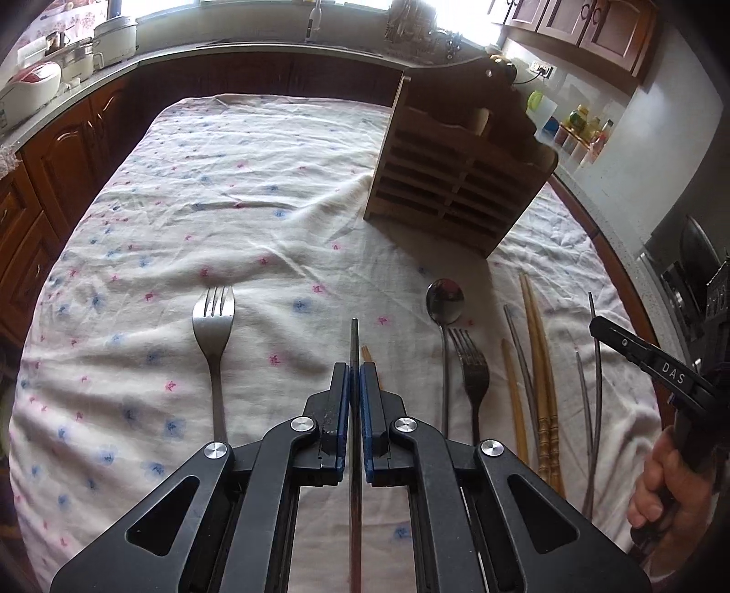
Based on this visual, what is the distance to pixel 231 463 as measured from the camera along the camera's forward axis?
57mm

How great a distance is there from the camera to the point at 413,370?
0.19 m

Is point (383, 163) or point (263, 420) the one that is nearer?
point (263, 420)

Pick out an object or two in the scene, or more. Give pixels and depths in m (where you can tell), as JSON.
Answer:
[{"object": "spoon", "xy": [445, 299], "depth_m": 0.215}, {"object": "wrinkled white floral cloth", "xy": [227, 205], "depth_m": 0.235}, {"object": "metal chopstick", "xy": [353, 340]}, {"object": "fork", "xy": [214, 319], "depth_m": 0.164}, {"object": "wooden slotted utensil holder", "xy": [450, 192], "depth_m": 0.226}]

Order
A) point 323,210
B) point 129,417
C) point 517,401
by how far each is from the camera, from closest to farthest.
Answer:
point 129,417 < point 517,401 < point 323,210

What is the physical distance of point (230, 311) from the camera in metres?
0.17

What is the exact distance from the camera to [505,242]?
0.31 m

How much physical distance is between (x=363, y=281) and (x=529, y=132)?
0.750ft

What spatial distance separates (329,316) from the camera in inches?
7.69

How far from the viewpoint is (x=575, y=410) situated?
0.634 feet

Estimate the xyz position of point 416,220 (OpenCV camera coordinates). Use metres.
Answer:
(0.063, -0.076, 0.259)

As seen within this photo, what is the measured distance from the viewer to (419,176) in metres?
0.22

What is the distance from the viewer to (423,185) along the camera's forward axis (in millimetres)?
227

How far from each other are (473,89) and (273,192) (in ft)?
0.72

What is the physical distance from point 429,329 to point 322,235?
0.12m

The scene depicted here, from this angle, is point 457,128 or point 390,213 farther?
point 390,213

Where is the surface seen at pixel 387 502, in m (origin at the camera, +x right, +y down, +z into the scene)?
(0.021, 0.120, 0.134)
